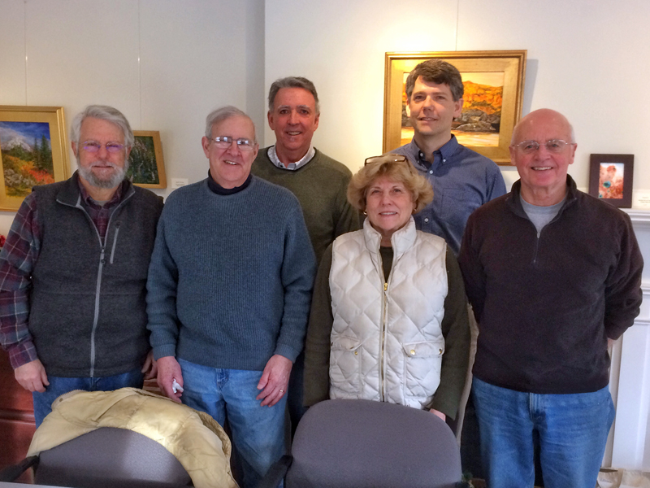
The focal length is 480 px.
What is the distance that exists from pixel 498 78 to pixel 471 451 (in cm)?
178

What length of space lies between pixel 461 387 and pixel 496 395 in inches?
4.6

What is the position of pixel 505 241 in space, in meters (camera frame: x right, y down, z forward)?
(0.58, -0.01, 1.53)

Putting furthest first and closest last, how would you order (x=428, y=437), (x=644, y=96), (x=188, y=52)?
(x=188, y=52)
(x=644, y=96)
(x=428, y=437)

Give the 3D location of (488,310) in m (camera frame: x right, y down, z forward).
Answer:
(0.54, 0.22, 1.56)

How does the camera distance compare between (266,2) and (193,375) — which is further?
(266,2)

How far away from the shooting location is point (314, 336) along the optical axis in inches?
64.0

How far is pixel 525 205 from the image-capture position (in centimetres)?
155

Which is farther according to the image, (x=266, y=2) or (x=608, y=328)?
(x=266, y=2)

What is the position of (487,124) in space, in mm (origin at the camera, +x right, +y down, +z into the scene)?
(814, -599, 2381)

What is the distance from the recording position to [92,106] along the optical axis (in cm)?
164

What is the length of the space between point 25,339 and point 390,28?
6.89 feet

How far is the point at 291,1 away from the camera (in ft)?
8.09

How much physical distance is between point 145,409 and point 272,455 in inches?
21.1

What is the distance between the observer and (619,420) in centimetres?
236

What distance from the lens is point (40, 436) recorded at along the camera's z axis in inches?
51.4

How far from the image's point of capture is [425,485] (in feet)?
4.06

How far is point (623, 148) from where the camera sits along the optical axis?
2264 mm

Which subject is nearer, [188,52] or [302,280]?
[302,280]

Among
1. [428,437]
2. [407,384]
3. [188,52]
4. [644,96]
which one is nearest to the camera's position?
[428,437]

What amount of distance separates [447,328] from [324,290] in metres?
0.43

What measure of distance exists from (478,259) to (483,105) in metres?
1.10

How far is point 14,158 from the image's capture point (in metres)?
3.17
